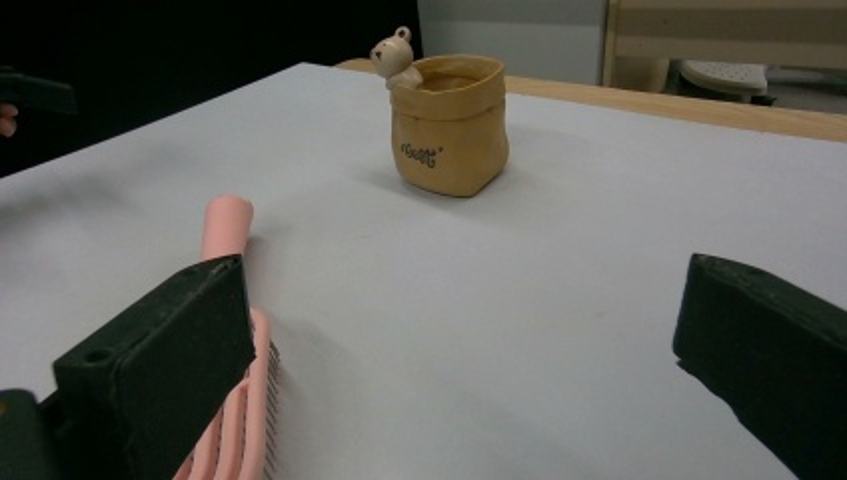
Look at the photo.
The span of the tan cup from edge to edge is 76 millimetres.
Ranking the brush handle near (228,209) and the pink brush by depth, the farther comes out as the brush handle.
